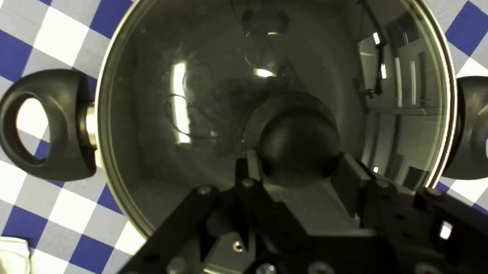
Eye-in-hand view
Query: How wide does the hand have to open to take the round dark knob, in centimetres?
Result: Approx. 4.7 cm.
